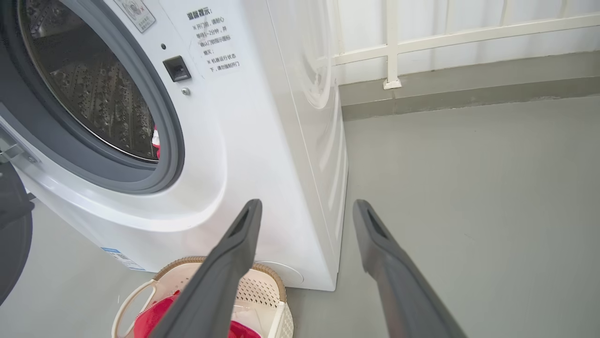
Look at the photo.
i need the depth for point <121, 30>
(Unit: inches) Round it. 9 inches
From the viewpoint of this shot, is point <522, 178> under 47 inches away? yep
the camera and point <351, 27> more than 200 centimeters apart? nope
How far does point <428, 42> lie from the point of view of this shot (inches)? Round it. 40 inches
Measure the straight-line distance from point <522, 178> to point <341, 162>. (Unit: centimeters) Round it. 52 centimeters
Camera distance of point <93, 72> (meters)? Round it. 0.59 meters
